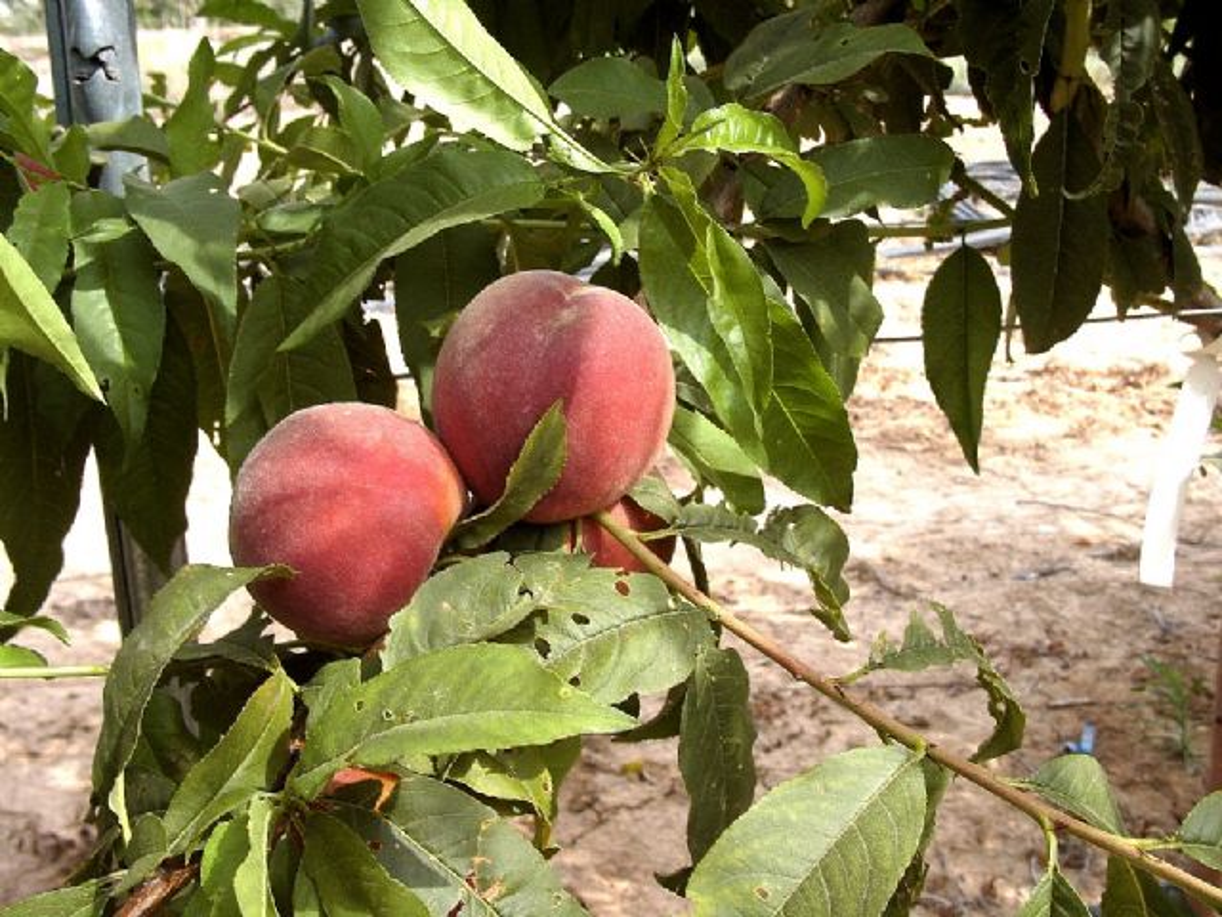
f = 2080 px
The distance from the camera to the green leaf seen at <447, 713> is 21 inches.
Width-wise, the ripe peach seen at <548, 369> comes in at 3 inches.
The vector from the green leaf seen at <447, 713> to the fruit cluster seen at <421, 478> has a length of 5 inches.
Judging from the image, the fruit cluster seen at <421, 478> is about 6 inches long.
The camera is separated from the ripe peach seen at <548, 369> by 25 inches.
